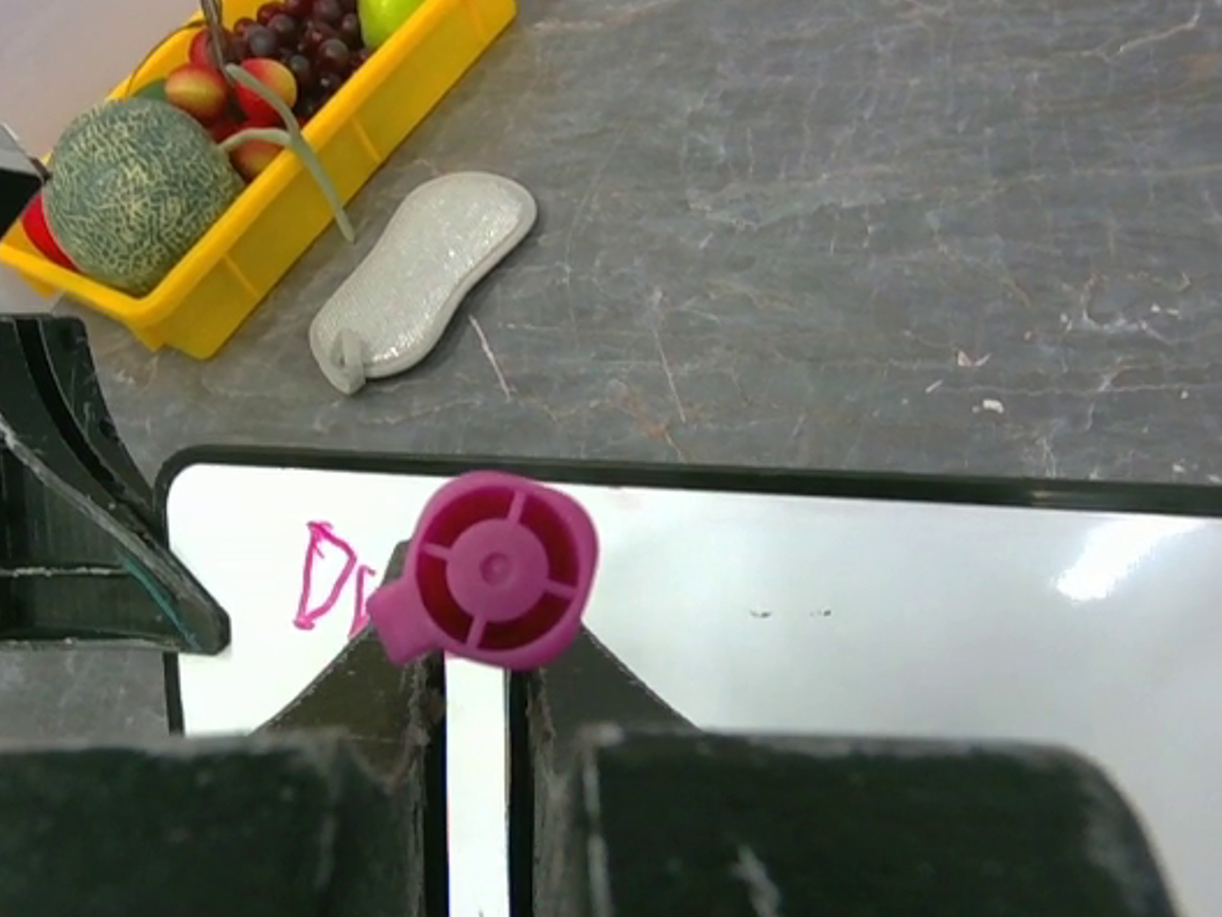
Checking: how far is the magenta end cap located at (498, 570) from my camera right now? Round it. 3in
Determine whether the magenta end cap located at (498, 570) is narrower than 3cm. Yes
